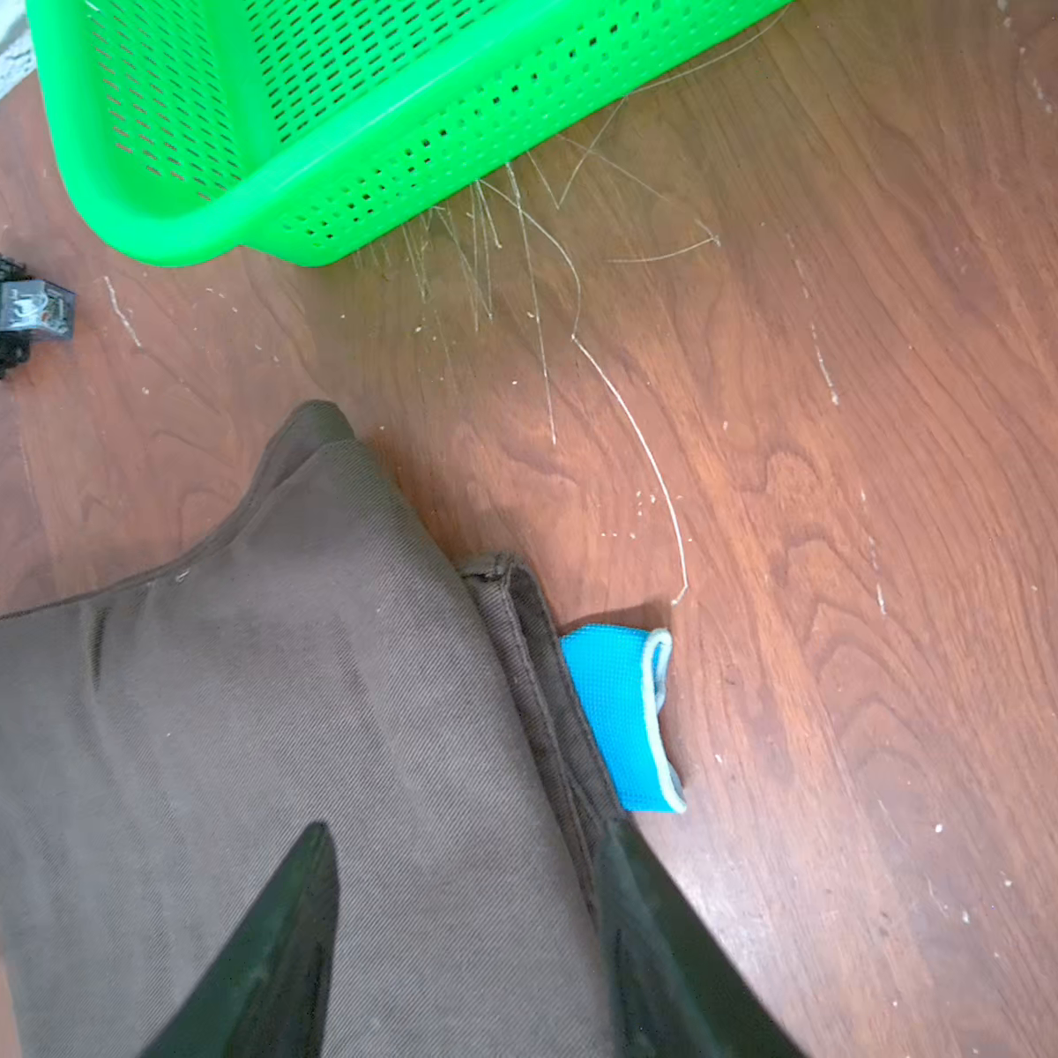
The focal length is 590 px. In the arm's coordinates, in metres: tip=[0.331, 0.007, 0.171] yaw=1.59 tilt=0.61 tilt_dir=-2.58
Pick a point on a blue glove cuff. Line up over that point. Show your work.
Blue glove cuff: pixel (626, 715)
Going straight down, the gripper lands at: (596, 669)
Error right in the image ≈ 0.012 m
Error up in the image ≈ -0.015 m
Image right, in the arm's axes = (cos(yaw), sin(yaw)) = (cos(1.59), sin(1.59)) = (-0.019, 1.000)
Image up, in the arm's axes = (-sin(yaw), cos(yaw)) = (-1.000, -0.019)
Move = error right · image right + error up · image up = 0.012 · (-0.019, 1.000) + (-0.015) · (-1.000, -0.019) = (0.015, 0.012) m
Goal = tip + move = (0.331, 0.007) + (0.015, 0.012) = (0.346, 0.019) m
Length of the move = √(0.015² + 0.012²) = 0.019 m
Lined up before the move (within 0.02 m)? 0.019 < 0.02, so yes
